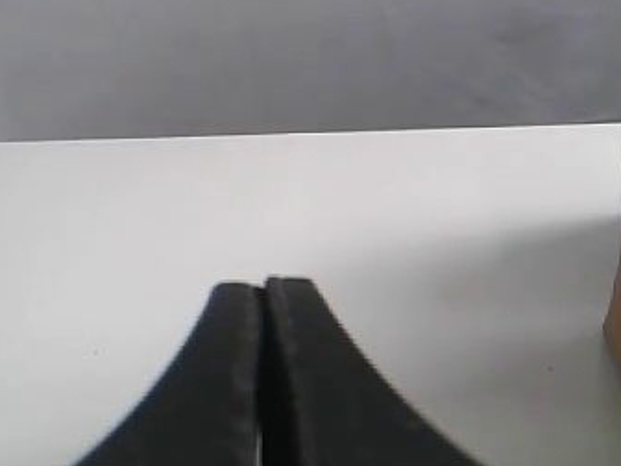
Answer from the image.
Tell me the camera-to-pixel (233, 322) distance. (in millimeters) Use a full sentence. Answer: Along the camera's viewing axis, pixel (233, 322) is 104 millimetres out.
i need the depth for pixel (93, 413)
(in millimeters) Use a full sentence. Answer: Relative to the camera, pixel (93, 413) sits at a depth of 425 millimetres.
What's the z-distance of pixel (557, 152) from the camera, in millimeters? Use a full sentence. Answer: The camera is separated from pixel (557, 152) by 614 millimetres.
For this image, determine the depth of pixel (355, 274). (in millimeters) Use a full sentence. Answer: Pixel (355, 274) is at a depth of 504 millimetres.
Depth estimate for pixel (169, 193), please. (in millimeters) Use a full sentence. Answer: Pixel (169, 193) appears at a camera distance of 602 millimetres.
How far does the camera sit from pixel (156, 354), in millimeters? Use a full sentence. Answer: The range from the camera to pixel (156, 354) is 458 millimetres.
